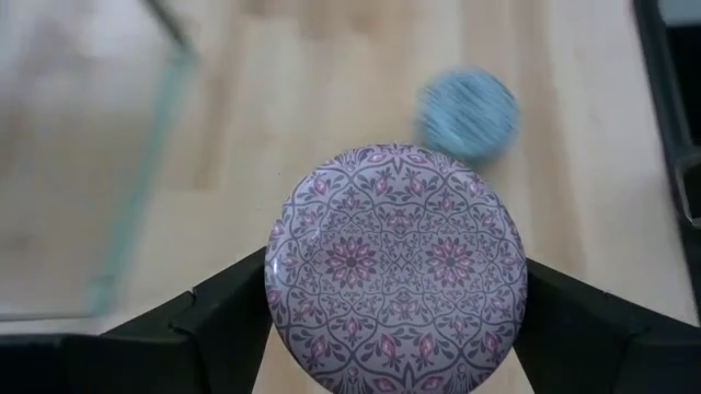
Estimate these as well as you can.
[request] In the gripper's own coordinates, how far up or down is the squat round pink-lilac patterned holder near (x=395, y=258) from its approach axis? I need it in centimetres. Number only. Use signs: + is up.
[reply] +1.6
